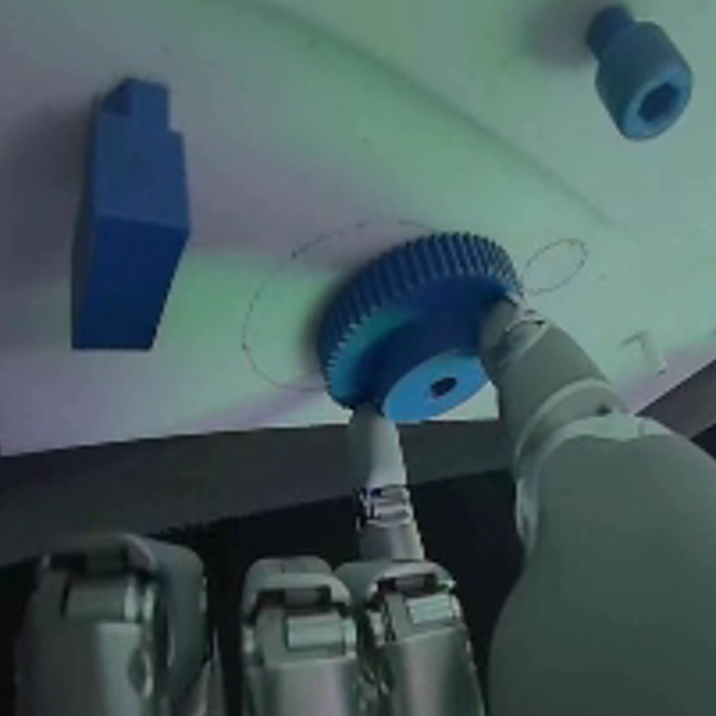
Let me know the depth of the surface at (621, 318). Measure in centimeters. 18.6 centimetres
Let me know the depth of the blue block at pixel (126, 211). Measure in centimeters. 5.6 centimetres
Let me know the depth of the surface at (272, 169). Measure in centimeters. 8.9 centimetres
